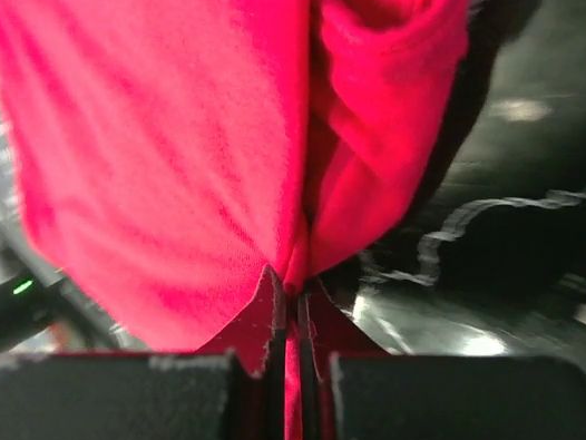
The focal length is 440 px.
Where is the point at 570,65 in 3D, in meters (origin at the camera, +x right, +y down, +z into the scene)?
(0.050, -0.028, 0.077)

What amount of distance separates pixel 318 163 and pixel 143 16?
0.079m

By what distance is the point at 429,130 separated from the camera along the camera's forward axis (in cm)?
9.5

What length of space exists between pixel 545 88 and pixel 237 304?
11.6 cm

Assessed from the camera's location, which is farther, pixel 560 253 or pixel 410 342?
pixel 410 342

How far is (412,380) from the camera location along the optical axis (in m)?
0.033

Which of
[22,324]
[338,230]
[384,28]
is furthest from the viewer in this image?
[22,324]

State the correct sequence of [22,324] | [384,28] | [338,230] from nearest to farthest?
[384,28] → [338,230] → [22,324]

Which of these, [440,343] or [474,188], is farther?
[440,343]

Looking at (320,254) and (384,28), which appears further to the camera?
(320,254)

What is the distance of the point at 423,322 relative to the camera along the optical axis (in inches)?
4.96

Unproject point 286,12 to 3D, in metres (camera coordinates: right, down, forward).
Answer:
(-0.001, -0.048, 0.100)

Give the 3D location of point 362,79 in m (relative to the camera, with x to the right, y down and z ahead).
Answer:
(0.015, -0.030, 0.093)

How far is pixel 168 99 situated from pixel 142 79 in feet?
0.048

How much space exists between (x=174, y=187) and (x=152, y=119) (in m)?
0.025

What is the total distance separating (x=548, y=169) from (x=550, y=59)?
0.070ft

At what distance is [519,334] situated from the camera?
0.107 meters

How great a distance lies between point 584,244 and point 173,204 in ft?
0.426

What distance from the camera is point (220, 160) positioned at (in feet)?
0.457

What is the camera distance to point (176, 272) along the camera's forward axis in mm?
177

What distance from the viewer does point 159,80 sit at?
14.6 centimetres

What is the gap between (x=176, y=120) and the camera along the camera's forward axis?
5.79 inches

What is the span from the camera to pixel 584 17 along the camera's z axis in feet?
0.241
